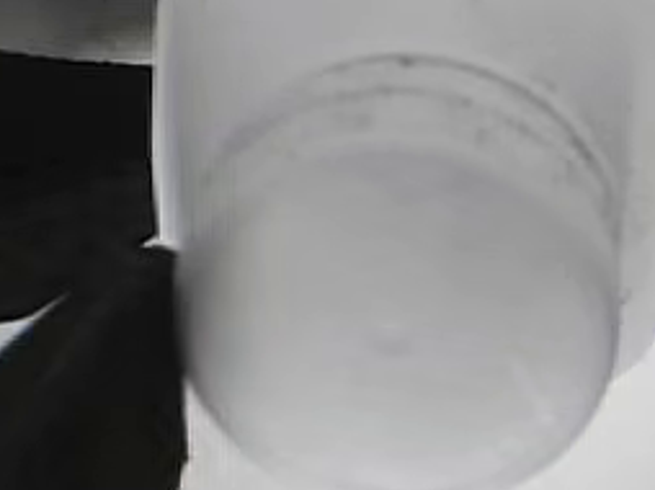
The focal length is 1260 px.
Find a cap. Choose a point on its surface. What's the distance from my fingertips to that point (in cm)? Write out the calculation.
Where the fingertips would meet: pixel (476, 334), depth ≈ 12.1 cm
Cap: pixel (393, 323), depth ≈ 10.5 cm
Ahead = object depth - fingertip depth = 10.5 - 12.1 = -1.6 cm
Right of the fingertips ≈ -0.7 cm
Down from the fingertips ≈ -0.4 cm
Distance = sqrt(ahead^2 + right^2 + down^2) = sqrt((-1.6)^2 + (-0.7)^2 + (-0.4)^2) = 1.8 cm
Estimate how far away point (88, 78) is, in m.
0.21
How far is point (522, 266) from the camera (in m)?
0.10
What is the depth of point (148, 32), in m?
0.23
